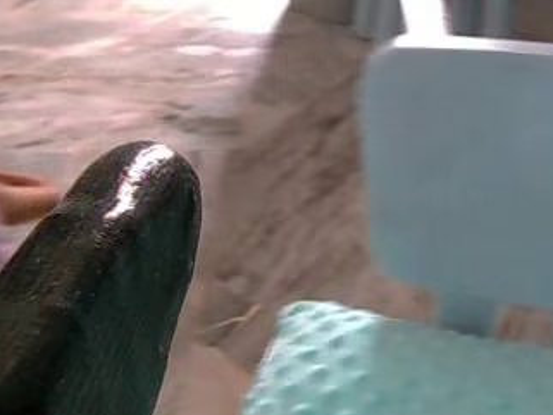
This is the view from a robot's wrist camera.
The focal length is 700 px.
Question: Which would the camera see as farther away: pixel x=169, y=307 or pixel x=550, y=402?
Answer: pixel x=550, y=402

Question: Find the real distance, not the image one, between pixel x=417, y=143 and pixel x=169, y=307.
Answer: 15.9 in

Question: How far from the camera would you say pixel x=443, y=152 is?
Answer: 18.8 in

Question: Less than 6.6 in between the lens and pixel x=114, y=231? Reply YES or NO.
Answer: YES

Question: Camera-to-pixel x=347, y=377 range?
Answer: 18.7 in

Question: Are the camera and pixel x=515, y=362 separated by more than 25 in? Reply YES or NO.
Answer: NO

